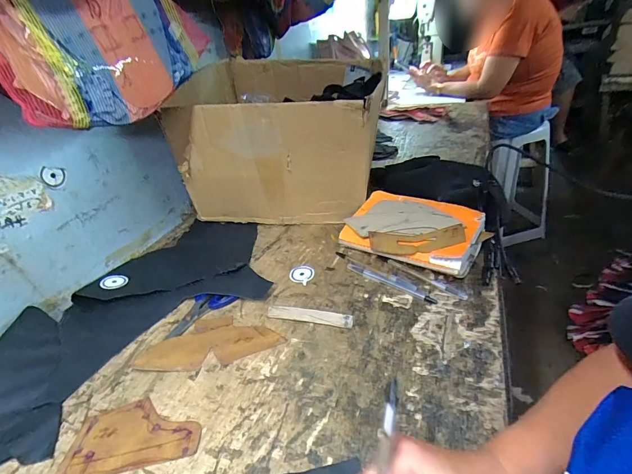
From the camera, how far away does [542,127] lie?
140.1cm

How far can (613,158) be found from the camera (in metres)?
1.56

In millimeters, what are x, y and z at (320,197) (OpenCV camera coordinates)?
(8, -73, 634)

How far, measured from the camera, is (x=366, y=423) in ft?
1.13

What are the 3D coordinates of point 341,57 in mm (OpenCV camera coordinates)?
(100, -702, 1343)

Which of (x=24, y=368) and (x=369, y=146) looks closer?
(x=24, y=368)

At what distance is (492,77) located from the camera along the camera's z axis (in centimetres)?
122.8

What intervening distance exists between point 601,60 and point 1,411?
120.25 inches

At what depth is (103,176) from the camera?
0.59 m

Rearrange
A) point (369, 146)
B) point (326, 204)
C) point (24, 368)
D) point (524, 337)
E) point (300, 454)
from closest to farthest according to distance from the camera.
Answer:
point (300, 454) < point (24, 368) < point (369, 146) < point (326, 204) < point (524, 337)

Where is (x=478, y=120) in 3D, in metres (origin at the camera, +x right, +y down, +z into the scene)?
(0.486, -0.349, 1.032)

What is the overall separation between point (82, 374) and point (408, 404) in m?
0.40

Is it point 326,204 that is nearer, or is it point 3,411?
point 3,411

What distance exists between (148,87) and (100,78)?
67mm

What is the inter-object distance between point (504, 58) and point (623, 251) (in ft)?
3.28

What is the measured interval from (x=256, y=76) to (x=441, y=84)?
0.86 metres

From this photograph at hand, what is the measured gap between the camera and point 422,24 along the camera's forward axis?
1.38 m

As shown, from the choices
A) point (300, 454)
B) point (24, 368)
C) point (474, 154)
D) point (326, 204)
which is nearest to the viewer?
point (300, 454)

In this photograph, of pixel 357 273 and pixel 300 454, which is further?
pixel 357 273

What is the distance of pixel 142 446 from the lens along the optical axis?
352mm

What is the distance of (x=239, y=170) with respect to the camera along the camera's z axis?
0.62 metres

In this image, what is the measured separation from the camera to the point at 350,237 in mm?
573

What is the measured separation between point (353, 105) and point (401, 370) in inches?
14.90
